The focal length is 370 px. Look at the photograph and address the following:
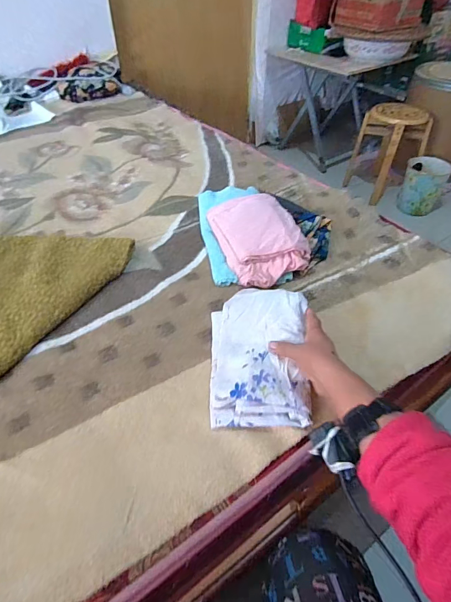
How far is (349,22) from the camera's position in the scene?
175.4 cm

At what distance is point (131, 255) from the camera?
2.579ft

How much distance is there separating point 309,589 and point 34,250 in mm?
764

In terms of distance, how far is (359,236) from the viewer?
0.85 metres

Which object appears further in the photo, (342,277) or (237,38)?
(237,38)

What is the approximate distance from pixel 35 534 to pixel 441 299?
29.73 inches

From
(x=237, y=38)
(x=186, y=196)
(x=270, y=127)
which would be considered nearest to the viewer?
(x=186, y=196)

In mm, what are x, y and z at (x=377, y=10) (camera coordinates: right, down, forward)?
(686, -1316, 1662)

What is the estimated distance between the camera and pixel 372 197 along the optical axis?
1.84m

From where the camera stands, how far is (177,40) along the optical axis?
188.4cm

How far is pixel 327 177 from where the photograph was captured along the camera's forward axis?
218.2cm

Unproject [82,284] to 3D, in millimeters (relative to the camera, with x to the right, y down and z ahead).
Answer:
(-277, -33, 711)

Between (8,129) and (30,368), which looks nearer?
(30,368)

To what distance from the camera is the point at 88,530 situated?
436 mm

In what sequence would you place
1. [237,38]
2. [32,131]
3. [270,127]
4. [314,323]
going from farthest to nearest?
1. [270,127]
2. [237,38]
3. [32,131]
4. [314,323]

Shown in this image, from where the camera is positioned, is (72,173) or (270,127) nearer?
(72,173)

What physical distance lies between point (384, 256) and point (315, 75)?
1.98 metres

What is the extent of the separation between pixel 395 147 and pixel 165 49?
1252mm

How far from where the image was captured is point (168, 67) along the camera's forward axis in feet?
6.35

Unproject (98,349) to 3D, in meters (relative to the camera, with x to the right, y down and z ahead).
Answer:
(-0.219, 0.084, 0.635)

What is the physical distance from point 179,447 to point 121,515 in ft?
0.35

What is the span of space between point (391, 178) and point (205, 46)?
1.22 meters

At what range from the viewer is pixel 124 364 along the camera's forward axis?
2.016 feet
